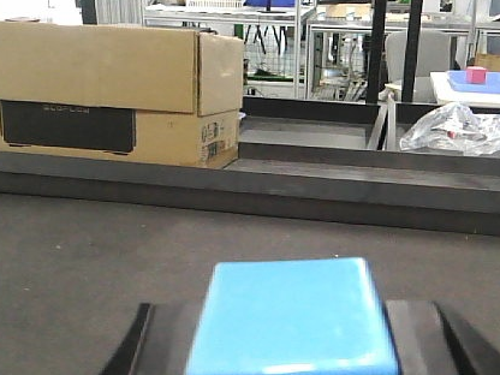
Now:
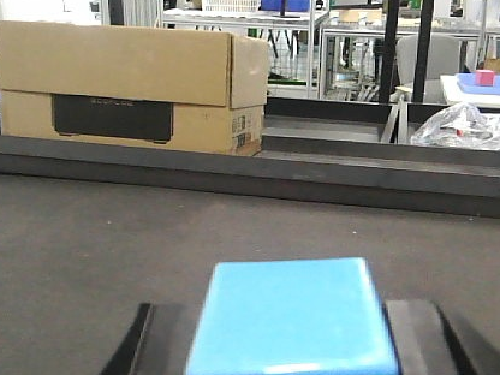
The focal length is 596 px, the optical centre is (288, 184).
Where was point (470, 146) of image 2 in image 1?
[463, 148]
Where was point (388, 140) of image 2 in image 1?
[376, 143]
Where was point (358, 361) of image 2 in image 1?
moved
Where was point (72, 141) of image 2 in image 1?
[23, 152]
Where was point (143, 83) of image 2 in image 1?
[101, 88]
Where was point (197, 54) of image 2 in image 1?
[160, 55]
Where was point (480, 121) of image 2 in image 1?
[472, 123]
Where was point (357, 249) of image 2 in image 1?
hidden
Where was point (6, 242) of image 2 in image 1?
out of view
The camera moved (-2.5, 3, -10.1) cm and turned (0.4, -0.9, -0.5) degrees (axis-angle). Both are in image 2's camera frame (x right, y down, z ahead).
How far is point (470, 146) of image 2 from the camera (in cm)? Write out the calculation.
Same point in image 1: (463, 148)
Lens distortion: small
Corrected for the turn = (463, 148) rotated by (-0.4, 0.9, 0.5) degrees = (473, 154)
Shift in y = 154 − 146 = 8 px, too small to triangulate
Estimated depth ≈ 158.0 cm
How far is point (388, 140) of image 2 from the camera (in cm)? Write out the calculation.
Same point in image 1: (376, 143)
Lens distortion: small
Corrected for the turn = (376, 143) rotated by (-0.4, 0.9, 0.5) degrees = (386, 148)
Shift in y = 148 − 140 = 8 px, too small to triangulate
Estimated depth ≈ 152.8 cm
